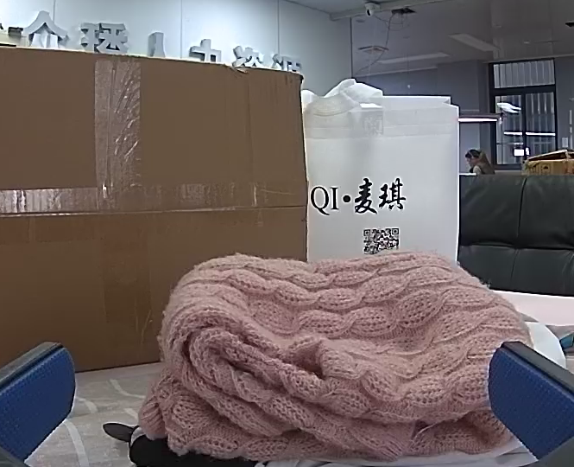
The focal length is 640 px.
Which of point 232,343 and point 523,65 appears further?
point 523,65

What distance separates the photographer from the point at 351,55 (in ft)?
20.189

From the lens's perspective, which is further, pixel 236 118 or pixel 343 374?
pixel 236 118

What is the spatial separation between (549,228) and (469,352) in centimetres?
152.5

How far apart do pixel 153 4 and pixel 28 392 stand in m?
4.960

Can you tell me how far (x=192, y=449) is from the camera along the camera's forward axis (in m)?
0.312

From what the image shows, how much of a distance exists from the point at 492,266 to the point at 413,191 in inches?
47.11

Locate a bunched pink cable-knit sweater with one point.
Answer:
[331, 349]

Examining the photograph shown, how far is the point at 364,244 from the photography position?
771mm

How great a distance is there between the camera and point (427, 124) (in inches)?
28.84

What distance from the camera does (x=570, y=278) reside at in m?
1.638

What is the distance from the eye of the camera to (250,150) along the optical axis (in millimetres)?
624

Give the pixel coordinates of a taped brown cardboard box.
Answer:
[97, 211]

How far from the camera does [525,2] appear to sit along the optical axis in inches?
205.23

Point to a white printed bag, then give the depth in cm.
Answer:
(382, 181), 74.9 cm

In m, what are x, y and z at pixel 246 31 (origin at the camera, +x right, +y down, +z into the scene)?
(-0.346, -1.717, 5.322)

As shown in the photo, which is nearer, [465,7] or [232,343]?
[232,343]

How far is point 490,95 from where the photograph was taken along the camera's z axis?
5.751 metres

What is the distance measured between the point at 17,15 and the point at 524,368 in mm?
4438

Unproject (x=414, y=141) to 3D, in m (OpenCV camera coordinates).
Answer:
(0.149, -0.106, 0.737)
